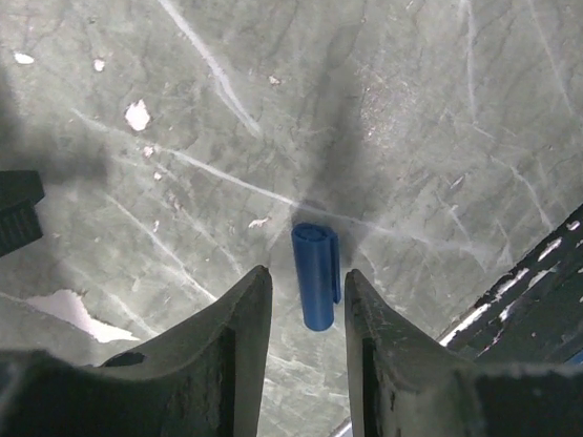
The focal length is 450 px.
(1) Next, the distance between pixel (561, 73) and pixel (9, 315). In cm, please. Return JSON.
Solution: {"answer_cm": 19.4}
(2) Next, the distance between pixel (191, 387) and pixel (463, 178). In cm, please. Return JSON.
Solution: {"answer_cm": 10.7}
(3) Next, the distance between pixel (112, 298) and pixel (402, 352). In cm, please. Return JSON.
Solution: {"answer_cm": 11.8}
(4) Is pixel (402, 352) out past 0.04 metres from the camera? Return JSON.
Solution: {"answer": true}
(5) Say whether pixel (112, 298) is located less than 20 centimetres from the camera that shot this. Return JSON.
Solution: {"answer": true}
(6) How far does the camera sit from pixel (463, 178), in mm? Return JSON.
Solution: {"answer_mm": 137}
